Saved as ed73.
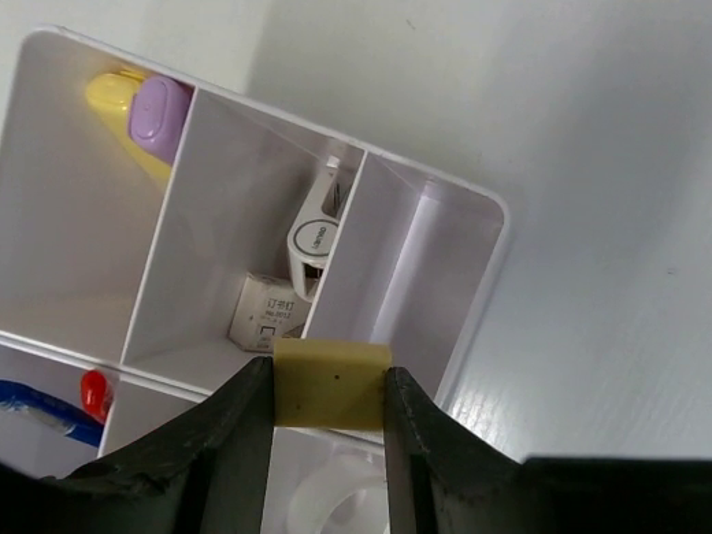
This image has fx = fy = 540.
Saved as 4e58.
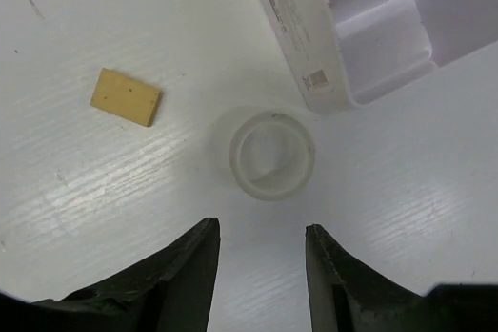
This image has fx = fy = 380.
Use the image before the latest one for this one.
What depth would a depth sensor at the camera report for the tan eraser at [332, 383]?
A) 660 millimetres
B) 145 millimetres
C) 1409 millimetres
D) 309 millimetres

B)

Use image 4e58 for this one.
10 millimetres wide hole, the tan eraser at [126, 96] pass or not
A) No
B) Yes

A)

